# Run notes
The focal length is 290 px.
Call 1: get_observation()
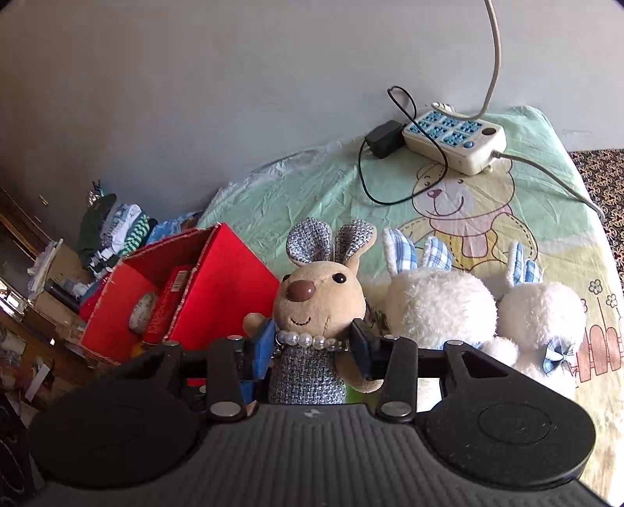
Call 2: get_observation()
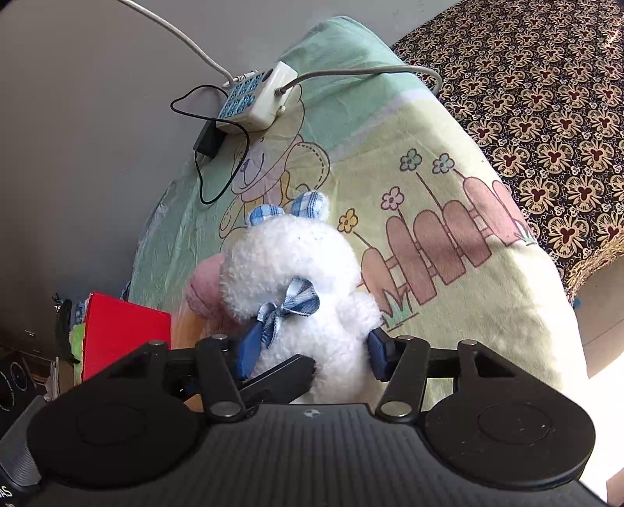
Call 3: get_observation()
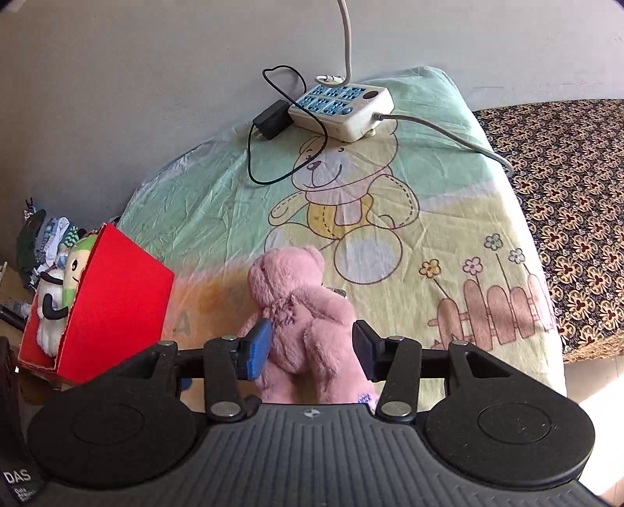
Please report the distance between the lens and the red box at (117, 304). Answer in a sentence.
Measured from the camera, the red box at (117, 304) is 0.27 metres away.
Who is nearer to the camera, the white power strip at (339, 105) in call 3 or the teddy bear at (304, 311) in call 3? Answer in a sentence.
Measured from the camera, the closer of the white power strip at (339, 105) in call 3 and the teddy bear at (304, 311) in call 3 is the teddy bear.
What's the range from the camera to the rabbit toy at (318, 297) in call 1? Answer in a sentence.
The rabbit toy at (318, 297) in call 1 appears at a camera distance of 0.14 metres.
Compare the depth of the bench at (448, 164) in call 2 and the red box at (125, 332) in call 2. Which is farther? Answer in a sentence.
Of the bench at (448, 164) in call 2 and the red box at (125, 332) in call 2, the more distant from the viewpoint is the red box.
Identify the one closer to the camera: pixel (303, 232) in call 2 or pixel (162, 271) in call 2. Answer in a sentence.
Looking at pixel (303, 232) in call 2 and pixel (162, 271) in call 2, the camera sits closer to pixel (303, 232) in call 2.
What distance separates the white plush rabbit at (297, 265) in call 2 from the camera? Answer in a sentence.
Judging by eye, the white plush rabbit at (297, 265) in call 2 is 0.13 metres from the camera.
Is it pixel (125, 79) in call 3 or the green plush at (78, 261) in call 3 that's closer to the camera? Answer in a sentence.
Pixel (125, 79) in call 3 and the green plush at (78, 261) in call 3 differ in depth, and the closer of them is the green plush at (78, 261) in call 3.
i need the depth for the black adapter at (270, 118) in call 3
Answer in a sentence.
The depth of the black adapter at (270, 118) in call 3 is 0.44 metres.
